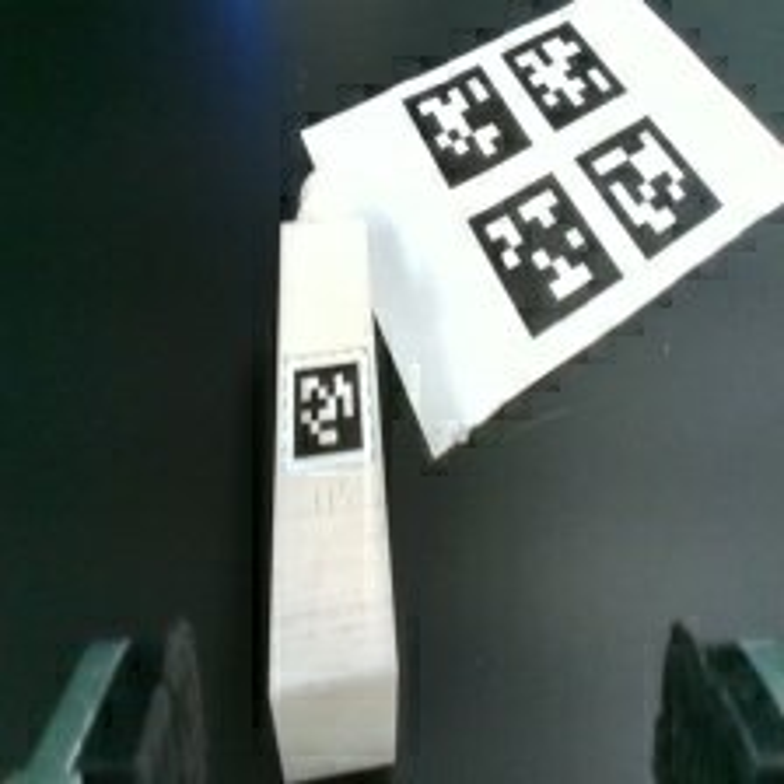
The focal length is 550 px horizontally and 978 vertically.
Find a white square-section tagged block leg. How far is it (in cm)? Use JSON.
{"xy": [334, 652], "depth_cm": 13.3}
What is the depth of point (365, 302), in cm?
18.2
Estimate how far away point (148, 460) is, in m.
0.19
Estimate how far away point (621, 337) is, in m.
0.22
